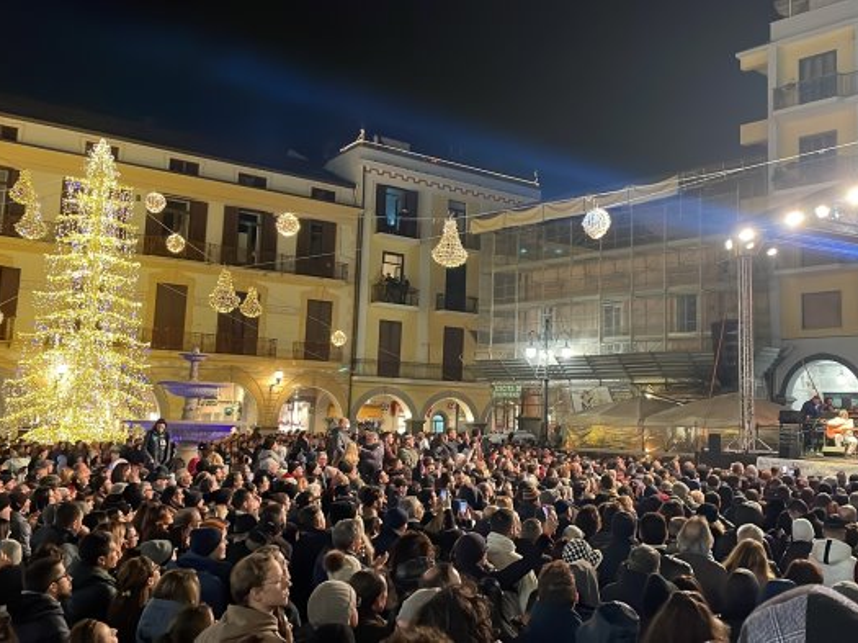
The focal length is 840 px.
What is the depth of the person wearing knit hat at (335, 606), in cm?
427.3
